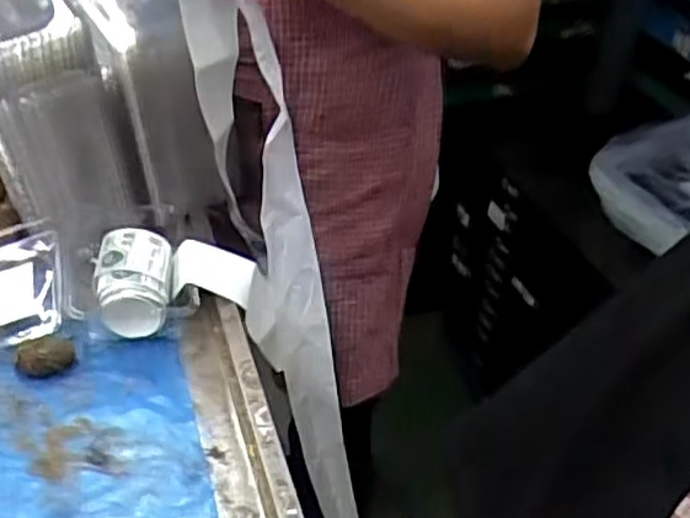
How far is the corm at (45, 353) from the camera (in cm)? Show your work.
Endpoints: (14, 366), (75, 347)
Real span ≈ 6.4 cm
Span in pixels = sqrt((75 - 14)^2 + (366 - 347)^2) = 64 px
Focal length ≈ 810 px
Distance = focal length * real span / span in pixels = 810 * 6.4 / 64 = 81.0 cm
